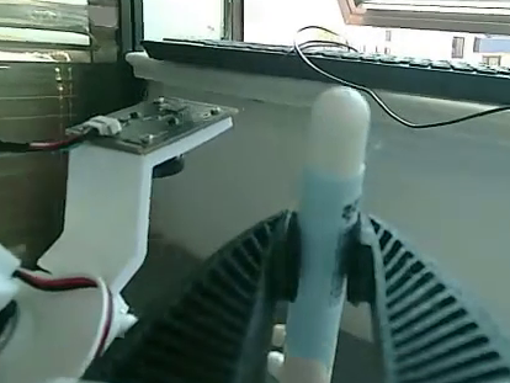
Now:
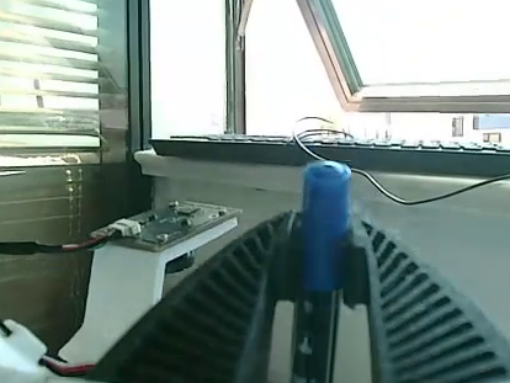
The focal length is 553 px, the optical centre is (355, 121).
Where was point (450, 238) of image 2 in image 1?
[454, 163]
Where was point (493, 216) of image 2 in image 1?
[502, 144]
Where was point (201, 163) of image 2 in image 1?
[196, 69]
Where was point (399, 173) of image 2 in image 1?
[406, 93]
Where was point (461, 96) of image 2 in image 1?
[470, 14]
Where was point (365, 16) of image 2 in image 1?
out of view
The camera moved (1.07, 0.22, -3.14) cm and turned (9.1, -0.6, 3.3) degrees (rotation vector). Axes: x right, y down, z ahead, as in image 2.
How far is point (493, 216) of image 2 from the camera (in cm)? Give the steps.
Match in image 1: (502, 144)
Lens distortion: small
Corrected for the turn = (502, 144) rotated by (-9.1, 0.6, -3.3) degrees = (515, 225)
Parallax in x = 515 − 493 = 22 px
Pixels from centre = 515 − 355 = 160 px
Depth = (focal length × move right − pixels from centre × move ahead) / parallax = (553 × 1.07 − 160 × (-3.14)) / 22 = (591.71 − (-502.4)) / 22 = 1094.11 / 22 = 49.7 cm
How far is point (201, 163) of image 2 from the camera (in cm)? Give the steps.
Match in image 1: (196, 69)
Lens distortion: small
Corrected for the turn = (196, 69) rotated by (-9.1, 0.6, -3.3) degrees = (202, 166)
Parallax in y = 166 − 163 = 3 px, too small to triangulate
Estimated depth ≈ 71.7 cm
